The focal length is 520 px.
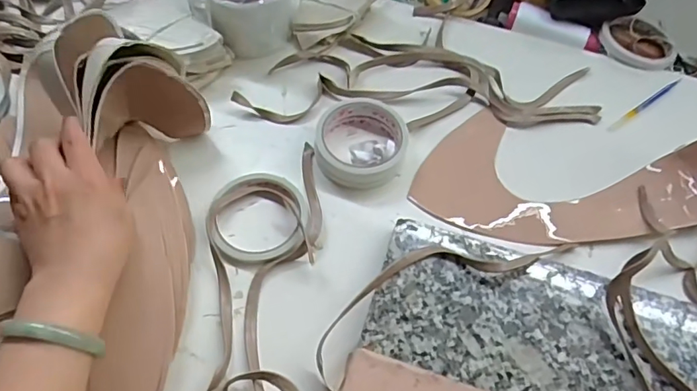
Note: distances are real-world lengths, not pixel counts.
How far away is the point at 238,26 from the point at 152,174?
0.192 metres

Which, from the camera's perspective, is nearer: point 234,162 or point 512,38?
point 234,162

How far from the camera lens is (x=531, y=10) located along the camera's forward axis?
0.622m

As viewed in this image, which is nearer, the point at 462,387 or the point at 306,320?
the point at 462,387

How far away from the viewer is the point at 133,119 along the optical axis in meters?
0.522

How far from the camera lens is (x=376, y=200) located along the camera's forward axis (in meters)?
0.512

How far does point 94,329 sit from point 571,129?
0.491 metres

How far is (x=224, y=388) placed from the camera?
1.345 feet

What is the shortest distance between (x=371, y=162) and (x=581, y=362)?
0.817ft

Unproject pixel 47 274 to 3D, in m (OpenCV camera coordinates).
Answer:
(-0.208, 0.055, 0.361)

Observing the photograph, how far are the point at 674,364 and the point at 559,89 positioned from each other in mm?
305

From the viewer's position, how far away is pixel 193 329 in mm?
439

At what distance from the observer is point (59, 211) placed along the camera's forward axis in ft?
1.222

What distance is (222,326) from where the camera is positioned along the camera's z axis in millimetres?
442

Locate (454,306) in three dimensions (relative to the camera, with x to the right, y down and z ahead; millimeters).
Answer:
(88, 92, 433)

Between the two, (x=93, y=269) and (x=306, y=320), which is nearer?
(x=93, y=269)

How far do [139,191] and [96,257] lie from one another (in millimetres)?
100

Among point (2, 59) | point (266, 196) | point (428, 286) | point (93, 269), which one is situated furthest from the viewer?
point (2, 59)

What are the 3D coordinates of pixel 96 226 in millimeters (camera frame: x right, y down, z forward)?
(-184, 22, 381)

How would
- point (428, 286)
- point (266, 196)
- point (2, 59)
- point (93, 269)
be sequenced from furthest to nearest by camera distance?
point (2, 59) > point (266, 196) > point (428, 286) > point (93, 269)

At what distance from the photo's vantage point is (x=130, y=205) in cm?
45.0

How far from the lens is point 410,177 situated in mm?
523

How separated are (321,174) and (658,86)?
39.1 centimetres
